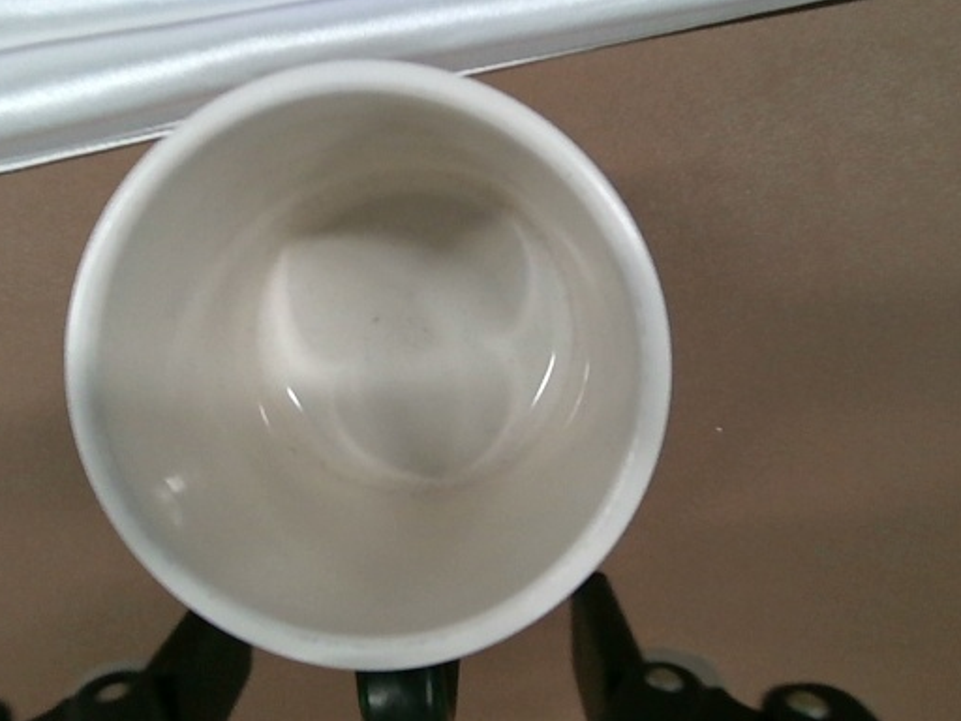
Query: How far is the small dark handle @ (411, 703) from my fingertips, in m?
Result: 0.030 m
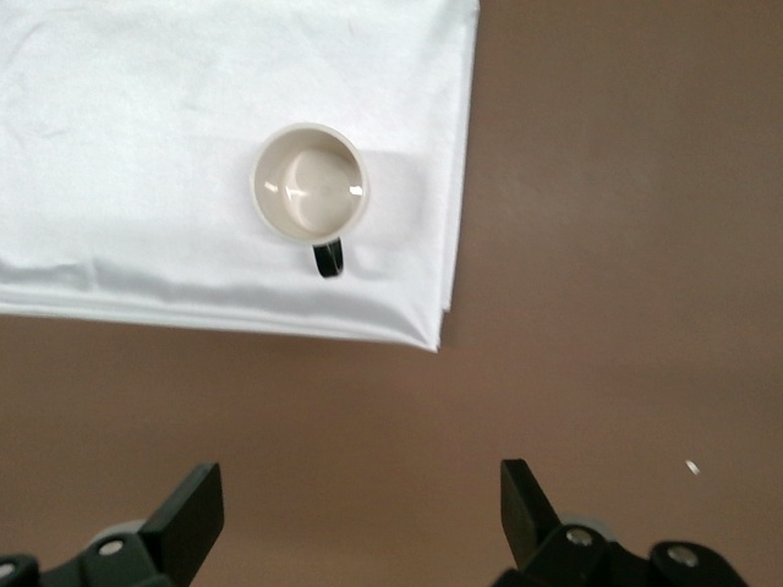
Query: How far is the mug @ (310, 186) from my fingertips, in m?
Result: 0.347 m
